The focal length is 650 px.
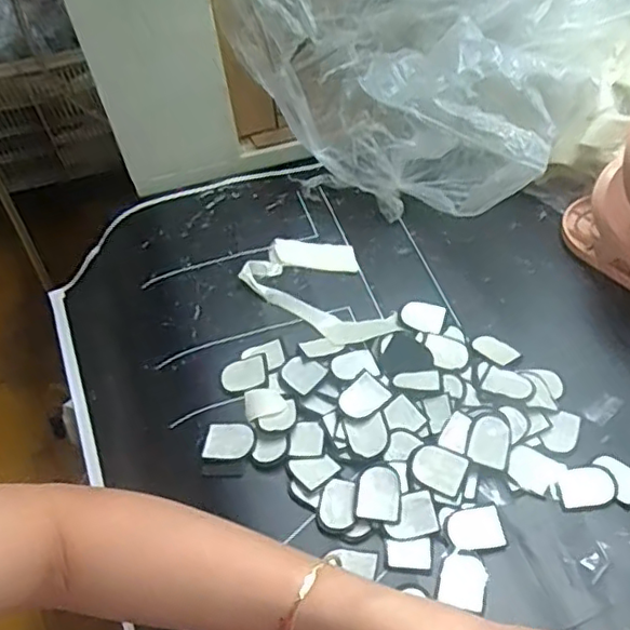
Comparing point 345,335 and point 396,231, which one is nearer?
point 345,335

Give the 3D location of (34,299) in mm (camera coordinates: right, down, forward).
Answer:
(-639, -32, 1528)

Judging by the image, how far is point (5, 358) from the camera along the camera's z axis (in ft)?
5.17

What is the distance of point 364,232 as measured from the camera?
52.3cm

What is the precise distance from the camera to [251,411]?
420 mm

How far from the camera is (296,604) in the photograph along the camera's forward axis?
285 millimetres

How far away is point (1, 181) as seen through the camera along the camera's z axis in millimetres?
1346

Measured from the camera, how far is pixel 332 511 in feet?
1.23

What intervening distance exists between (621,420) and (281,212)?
0.30 meters

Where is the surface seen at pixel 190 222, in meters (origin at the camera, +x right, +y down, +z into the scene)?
(-0.100, -0.075, 0.540)

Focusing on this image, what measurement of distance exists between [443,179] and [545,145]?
128mm

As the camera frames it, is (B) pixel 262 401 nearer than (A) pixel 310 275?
Yes

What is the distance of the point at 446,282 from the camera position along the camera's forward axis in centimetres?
48.1

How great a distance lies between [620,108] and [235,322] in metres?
0.33

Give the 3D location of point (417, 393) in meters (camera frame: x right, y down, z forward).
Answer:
(0.066, 0.050, 0.409)

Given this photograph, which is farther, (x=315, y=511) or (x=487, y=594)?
(x=315, y=511)

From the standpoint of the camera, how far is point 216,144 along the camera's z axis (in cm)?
56.0

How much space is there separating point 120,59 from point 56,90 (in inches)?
27.27

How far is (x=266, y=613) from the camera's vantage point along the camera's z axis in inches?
11.46

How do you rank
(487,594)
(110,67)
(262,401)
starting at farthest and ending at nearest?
(110,67)
(262,401)
(487,594)

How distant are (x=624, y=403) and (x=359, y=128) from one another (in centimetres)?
26.9

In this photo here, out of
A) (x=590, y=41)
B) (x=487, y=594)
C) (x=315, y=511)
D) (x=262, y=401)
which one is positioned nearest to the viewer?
(x=487, y=594)

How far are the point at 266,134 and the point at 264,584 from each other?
41.9cm
